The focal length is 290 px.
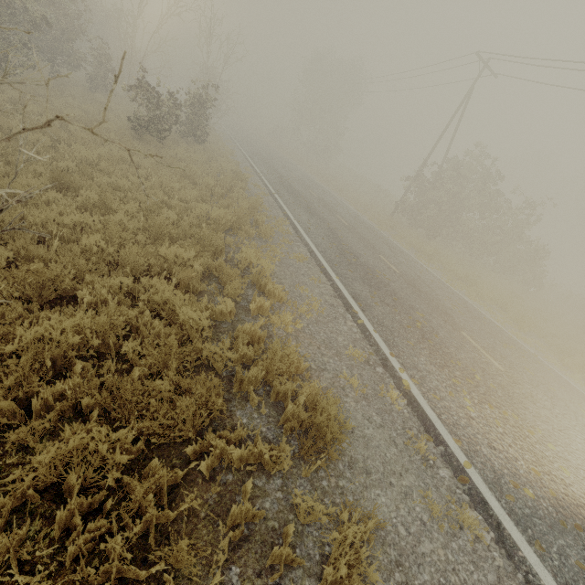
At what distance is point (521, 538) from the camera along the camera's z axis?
12.2ft

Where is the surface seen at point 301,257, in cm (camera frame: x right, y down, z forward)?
(28, -114, 945)

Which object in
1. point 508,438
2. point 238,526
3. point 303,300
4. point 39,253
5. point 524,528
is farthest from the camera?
point 303,300

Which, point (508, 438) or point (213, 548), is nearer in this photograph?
point (213, 548)

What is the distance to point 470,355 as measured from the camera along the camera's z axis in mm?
7570

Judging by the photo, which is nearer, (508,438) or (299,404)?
(299,404)

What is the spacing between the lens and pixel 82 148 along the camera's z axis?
913 centimetres

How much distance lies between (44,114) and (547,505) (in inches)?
711

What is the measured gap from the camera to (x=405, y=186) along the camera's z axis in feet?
79.0

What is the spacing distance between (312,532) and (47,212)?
683 centimetres

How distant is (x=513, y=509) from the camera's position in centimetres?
405

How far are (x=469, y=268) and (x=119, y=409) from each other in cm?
2144

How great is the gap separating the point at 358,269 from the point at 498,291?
33.8 feet

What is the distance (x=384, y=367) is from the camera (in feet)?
19.7

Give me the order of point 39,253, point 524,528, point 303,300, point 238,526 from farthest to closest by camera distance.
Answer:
point 303,300 > point 39,253 > point 524,528 > point 238,526

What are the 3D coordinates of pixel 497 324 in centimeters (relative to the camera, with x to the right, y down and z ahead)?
(784, 124, 1117)

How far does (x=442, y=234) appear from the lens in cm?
2269

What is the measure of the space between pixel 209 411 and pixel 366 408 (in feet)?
8.72

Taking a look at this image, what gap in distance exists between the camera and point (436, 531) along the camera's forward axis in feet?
11.6

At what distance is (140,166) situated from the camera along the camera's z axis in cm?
1041

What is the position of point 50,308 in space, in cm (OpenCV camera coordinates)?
(-360, 24, 436)

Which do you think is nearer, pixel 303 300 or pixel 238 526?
pixel 238 526
